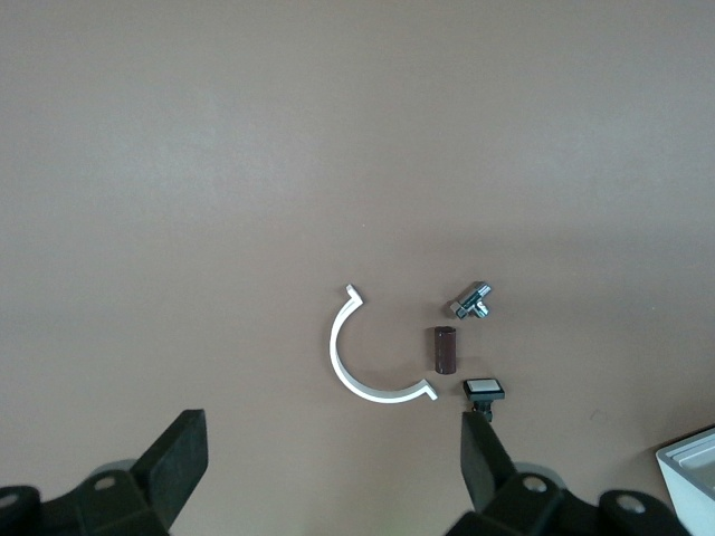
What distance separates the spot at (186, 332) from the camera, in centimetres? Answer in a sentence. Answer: In camera coordinates, the spot at (186, 332) has a depth of 60.1 cm.
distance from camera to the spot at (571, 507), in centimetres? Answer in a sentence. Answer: The spot at (571, 507) sits 10.2 cm from the camera.
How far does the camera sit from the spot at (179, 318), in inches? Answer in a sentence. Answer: The depth of the spot at (179, 318) is 23.5 in.
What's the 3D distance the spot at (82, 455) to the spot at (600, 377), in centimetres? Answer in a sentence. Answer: The vector from the spot at (82, 455) to the spot at (600, 377) has a length of 76.8 cm.
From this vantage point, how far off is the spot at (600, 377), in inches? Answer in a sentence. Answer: The estimated depth of the spot at (600, 377) from the camera is 24.7 in.
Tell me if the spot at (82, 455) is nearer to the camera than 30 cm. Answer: No.
